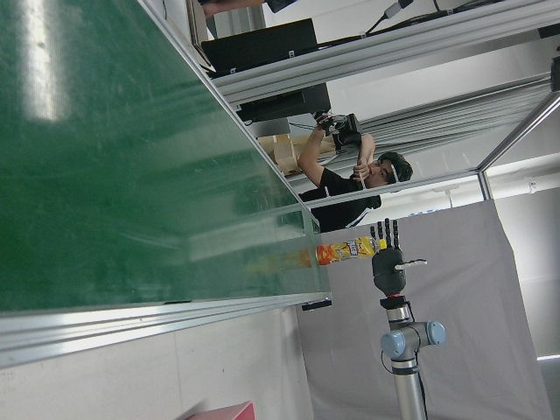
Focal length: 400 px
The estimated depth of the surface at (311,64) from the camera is 671 mm.
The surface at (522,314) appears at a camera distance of 1575 mm.
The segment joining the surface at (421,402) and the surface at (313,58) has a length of 1034 mm.
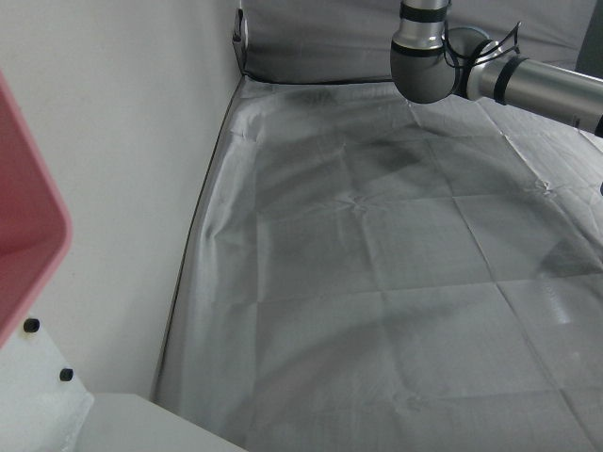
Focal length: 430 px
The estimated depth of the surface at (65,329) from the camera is 354 mm.
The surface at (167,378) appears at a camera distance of 546 mm.
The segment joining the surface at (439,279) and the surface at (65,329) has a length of 502 mm.
